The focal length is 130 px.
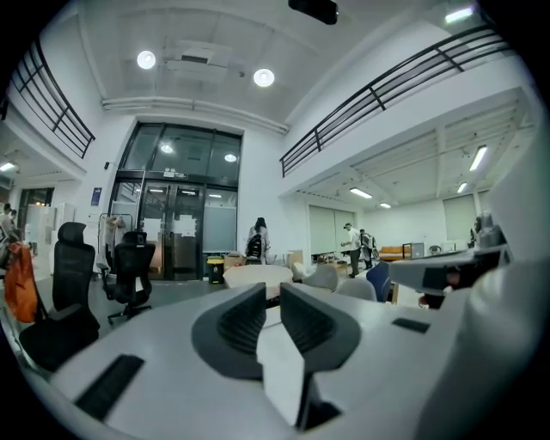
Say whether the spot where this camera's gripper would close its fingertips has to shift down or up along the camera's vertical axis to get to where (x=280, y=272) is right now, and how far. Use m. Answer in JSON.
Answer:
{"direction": "down", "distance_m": 0.201}

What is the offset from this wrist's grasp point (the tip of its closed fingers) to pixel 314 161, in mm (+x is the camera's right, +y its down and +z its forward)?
(854, -1228, 2372)

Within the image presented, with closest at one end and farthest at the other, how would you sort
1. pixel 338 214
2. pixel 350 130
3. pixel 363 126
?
1. pixel 363 126
2. pixel 350 130
3. pixel 338 214

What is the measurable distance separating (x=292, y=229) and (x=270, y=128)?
3.38 meters

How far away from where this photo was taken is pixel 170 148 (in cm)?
283.6

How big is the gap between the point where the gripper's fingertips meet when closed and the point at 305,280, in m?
1.47

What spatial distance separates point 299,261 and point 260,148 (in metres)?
3.67

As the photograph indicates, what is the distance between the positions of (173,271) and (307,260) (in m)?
3.72

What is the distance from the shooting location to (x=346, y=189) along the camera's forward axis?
3.62 metres

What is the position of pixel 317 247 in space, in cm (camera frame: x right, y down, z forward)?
(153.7, 98.7, 430.7)

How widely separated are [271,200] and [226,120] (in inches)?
113.94

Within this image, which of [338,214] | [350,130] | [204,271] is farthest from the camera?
[338,214]

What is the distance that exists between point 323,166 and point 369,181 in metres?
1.73

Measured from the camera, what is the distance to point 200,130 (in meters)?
3.26

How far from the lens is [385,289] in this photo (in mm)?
775

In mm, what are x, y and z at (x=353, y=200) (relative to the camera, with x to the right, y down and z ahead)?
(3234, -729, 4702)

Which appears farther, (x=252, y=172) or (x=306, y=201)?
(x=306, y=201)

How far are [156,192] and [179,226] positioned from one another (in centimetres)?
105.1

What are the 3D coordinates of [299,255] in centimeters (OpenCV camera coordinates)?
(78.1, 110.2, 372.9)

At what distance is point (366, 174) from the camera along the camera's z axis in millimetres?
2589

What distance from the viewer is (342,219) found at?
5171 millimetres

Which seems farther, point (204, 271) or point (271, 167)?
point (271, 167)

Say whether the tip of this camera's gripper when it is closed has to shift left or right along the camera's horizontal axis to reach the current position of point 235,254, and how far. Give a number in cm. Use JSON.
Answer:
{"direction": "left", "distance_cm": 86.8}

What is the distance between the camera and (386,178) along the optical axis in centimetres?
262.4

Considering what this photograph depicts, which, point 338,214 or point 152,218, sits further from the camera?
point 338,214

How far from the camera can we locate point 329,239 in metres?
4.65

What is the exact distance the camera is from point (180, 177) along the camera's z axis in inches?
110.97
